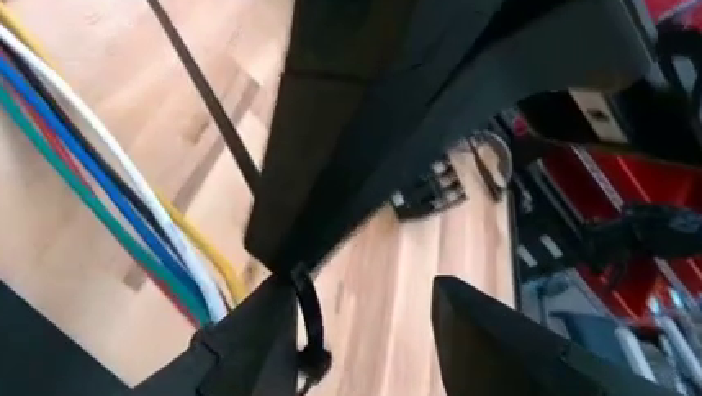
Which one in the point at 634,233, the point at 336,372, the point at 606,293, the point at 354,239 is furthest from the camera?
the point at 606,293

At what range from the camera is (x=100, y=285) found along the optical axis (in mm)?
216

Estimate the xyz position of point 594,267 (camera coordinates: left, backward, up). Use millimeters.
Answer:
(-390, -869, -112)

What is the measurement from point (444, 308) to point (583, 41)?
5.5 centimetres

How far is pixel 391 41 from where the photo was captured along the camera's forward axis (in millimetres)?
79

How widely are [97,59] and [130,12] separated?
0.155ft

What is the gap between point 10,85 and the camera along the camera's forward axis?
0.22 meters

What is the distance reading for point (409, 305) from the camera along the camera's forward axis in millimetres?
405

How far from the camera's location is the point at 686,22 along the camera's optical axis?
214.4 centimetres

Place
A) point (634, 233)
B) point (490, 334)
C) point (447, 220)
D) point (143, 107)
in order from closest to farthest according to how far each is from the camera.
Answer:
point (490, 334) → point (143, 107) → point (447, 220) → point (634, 233)

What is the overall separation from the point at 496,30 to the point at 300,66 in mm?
34

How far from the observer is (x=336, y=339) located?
1.050 ft

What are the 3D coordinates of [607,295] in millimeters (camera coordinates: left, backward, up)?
(-1120, -2366, -427)

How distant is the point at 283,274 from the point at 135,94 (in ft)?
0.72

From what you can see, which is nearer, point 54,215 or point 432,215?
point 54,215

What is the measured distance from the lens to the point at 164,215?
25.3cm

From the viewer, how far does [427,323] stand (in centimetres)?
41.4

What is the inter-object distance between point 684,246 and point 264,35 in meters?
0.75

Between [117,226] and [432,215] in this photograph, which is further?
[432,215]

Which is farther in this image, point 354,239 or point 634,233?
point 634,233

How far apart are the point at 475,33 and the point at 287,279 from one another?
51 mm

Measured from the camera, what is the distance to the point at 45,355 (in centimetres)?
18.6

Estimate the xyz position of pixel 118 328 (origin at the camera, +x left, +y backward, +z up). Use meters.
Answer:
(0.097, -0.214, -0.054)
